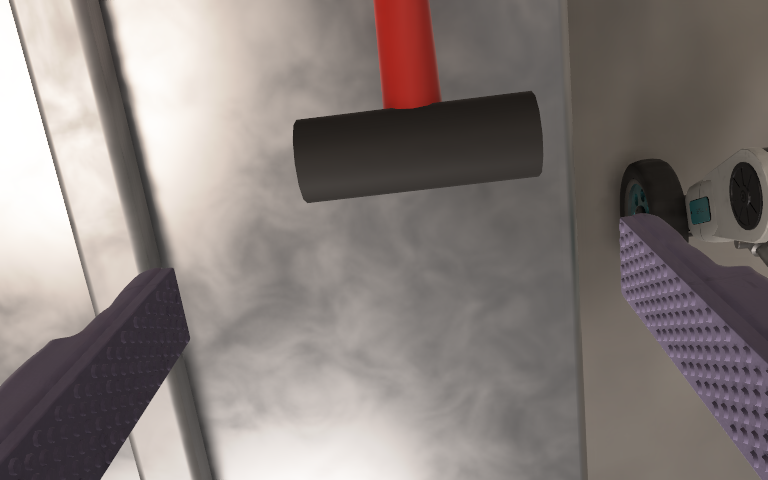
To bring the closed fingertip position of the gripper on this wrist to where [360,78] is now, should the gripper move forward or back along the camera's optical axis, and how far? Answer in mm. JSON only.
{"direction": "forward", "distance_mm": 368}

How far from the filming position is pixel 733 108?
49.63 inches

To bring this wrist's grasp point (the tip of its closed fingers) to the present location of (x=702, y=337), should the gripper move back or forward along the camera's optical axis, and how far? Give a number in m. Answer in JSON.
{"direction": "back", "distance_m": 0.062}

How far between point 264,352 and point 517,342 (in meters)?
0.23

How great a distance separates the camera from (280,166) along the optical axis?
0.60 metres

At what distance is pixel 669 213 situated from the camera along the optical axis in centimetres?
111.7

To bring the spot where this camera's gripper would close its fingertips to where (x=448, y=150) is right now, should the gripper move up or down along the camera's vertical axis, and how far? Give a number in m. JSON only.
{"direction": "up", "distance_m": 0.048}

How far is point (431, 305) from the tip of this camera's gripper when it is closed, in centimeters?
43.3

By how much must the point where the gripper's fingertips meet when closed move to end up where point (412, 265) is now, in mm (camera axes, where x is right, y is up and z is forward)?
(21, -11, 418)

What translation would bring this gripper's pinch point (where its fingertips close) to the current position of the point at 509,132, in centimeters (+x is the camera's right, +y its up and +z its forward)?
(4.6, 5.5, 7.4)

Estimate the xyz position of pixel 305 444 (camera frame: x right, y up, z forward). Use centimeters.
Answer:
(-7.6, -19.9, 68.6)

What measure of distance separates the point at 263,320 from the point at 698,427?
3.809 ft

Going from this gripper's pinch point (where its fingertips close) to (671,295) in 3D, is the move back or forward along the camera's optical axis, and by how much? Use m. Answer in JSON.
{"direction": "back", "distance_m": 0.045}

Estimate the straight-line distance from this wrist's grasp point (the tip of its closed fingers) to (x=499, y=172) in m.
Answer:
0.10

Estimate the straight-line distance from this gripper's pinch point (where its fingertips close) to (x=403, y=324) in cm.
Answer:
44.1

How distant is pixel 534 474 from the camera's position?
0.69 m

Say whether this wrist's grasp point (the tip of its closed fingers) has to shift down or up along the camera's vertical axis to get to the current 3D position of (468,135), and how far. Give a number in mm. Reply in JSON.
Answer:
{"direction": "up", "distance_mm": 54}

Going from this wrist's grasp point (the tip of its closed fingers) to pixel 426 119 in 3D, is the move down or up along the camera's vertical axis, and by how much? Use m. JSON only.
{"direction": "up", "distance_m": 0.061}

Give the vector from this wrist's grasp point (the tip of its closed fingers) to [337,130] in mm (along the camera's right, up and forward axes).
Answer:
(-23, 57, 81)

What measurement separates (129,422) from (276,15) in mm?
454
